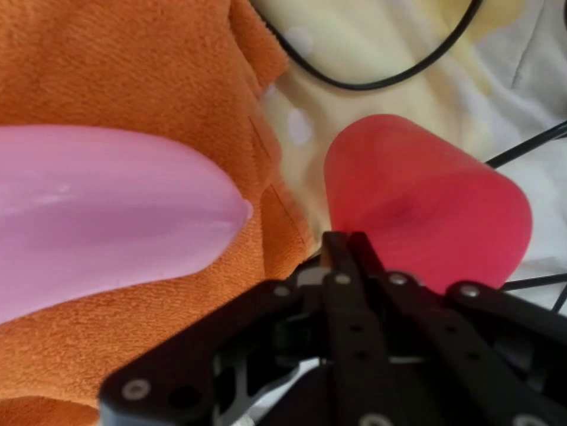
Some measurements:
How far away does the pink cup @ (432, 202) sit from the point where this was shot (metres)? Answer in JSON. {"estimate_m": 0.166}
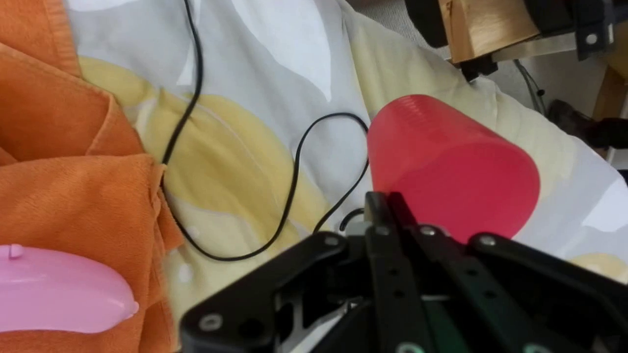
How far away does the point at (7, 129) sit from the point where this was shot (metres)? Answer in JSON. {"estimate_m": 0.291}
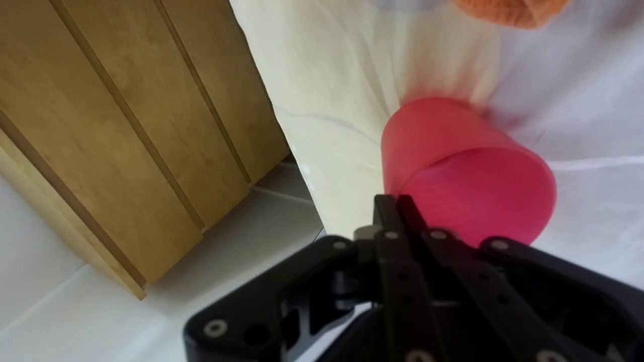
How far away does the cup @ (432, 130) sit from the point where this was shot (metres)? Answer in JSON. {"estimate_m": 0.176}
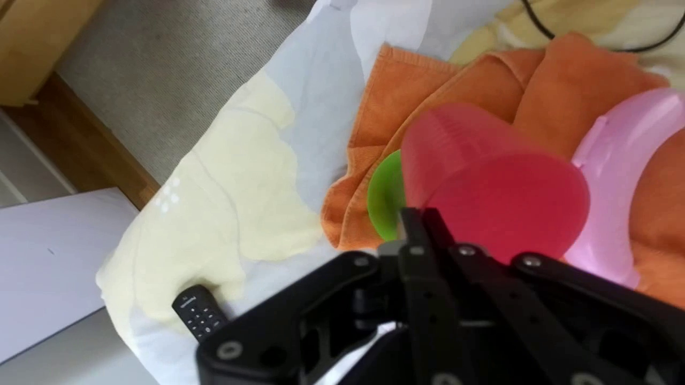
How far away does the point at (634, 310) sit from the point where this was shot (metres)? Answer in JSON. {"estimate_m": 0.097}
